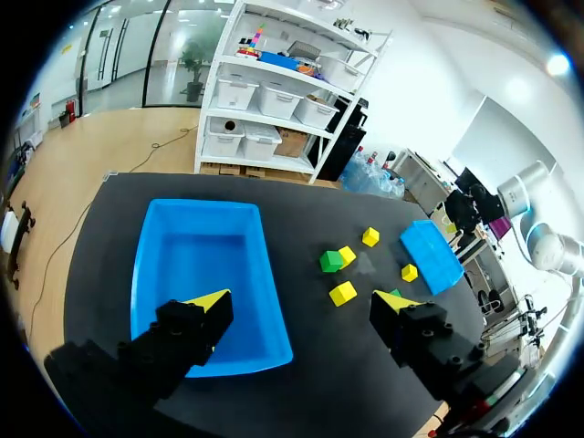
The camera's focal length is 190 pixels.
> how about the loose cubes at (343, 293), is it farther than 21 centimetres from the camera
Yes.
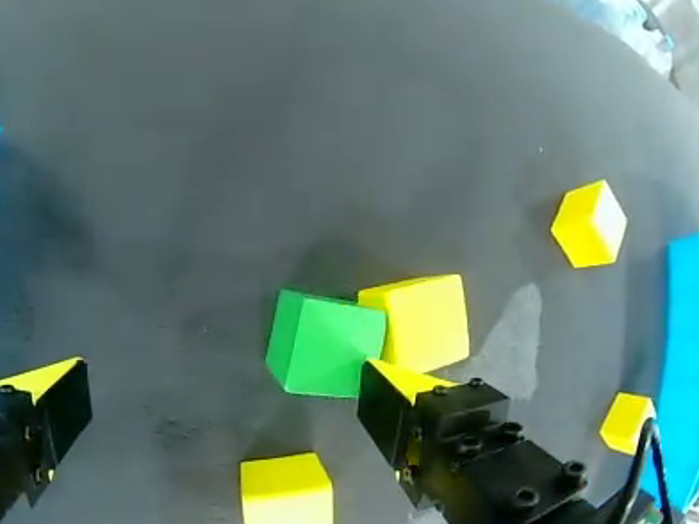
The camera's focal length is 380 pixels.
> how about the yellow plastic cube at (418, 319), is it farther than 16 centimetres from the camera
No.
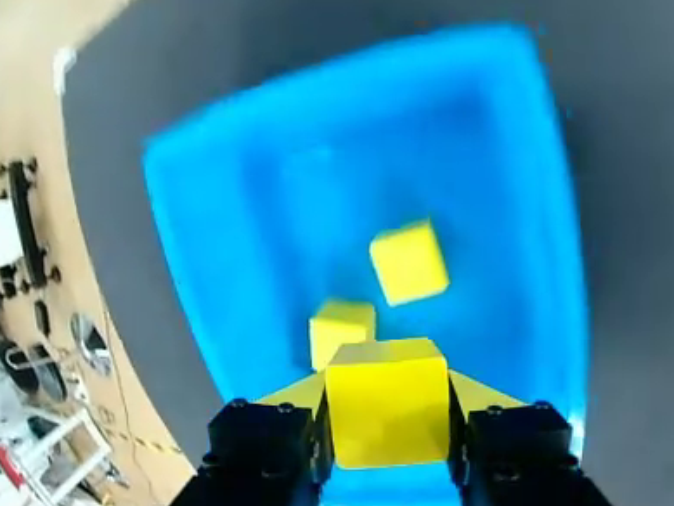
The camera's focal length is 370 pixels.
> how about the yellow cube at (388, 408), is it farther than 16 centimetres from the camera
No.
